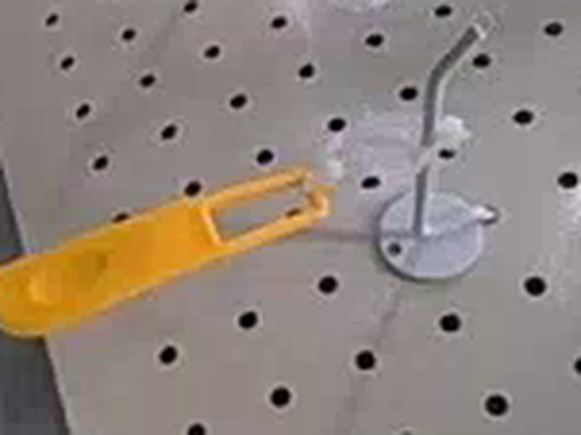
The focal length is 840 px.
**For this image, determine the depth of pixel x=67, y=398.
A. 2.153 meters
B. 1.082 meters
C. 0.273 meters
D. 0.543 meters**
C

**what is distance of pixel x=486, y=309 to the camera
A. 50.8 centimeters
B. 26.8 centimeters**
B

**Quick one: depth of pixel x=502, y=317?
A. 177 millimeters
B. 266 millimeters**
B

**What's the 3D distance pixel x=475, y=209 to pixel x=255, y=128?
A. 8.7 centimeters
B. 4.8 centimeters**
A

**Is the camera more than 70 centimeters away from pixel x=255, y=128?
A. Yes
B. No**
B

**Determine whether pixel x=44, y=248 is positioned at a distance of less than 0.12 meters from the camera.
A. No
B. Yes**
A

